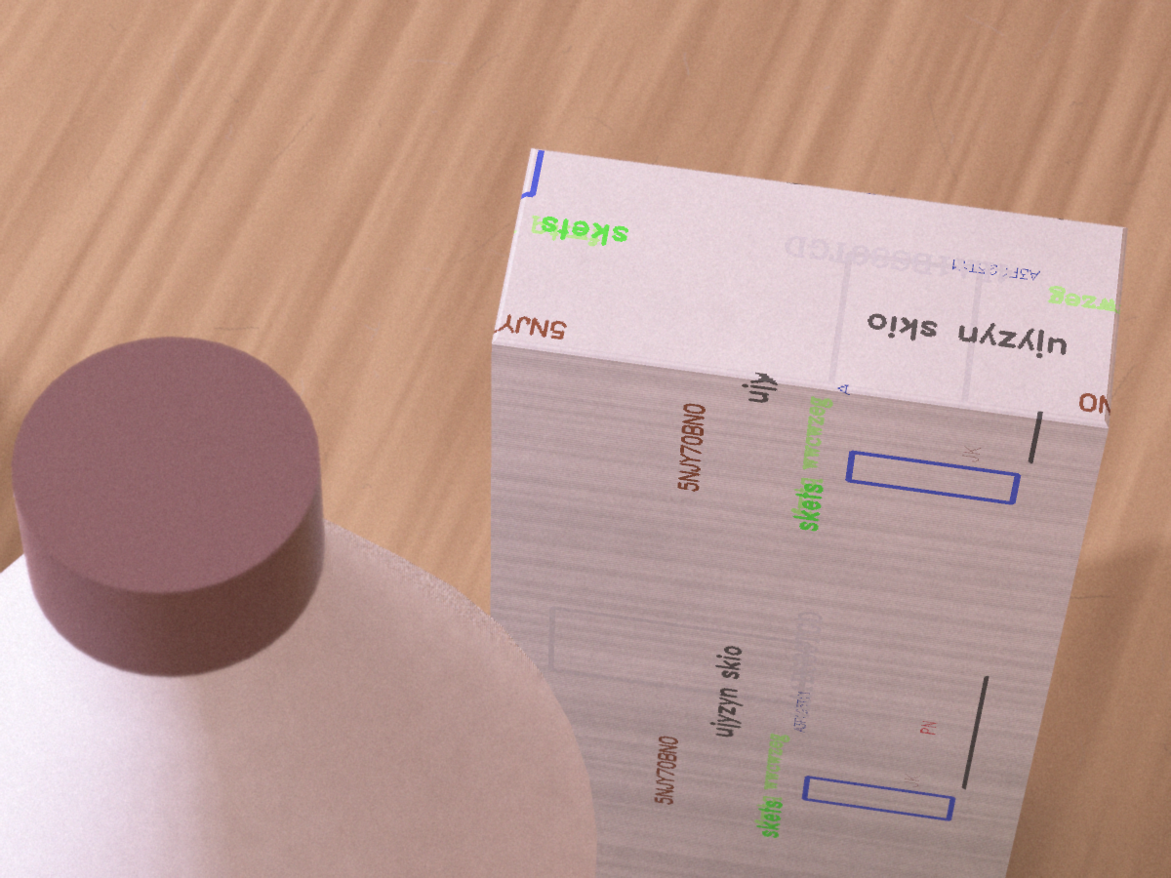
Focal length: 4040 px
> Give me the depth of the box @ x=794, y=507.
around 23.9 in
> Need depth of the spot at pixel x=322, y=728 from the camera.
around 16.3 in
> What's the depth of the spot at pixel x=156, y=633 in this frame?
around 15.4 in
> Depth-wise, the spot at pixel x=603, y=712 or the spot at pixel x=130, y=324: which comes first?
the spot at pixel x=603, y=712
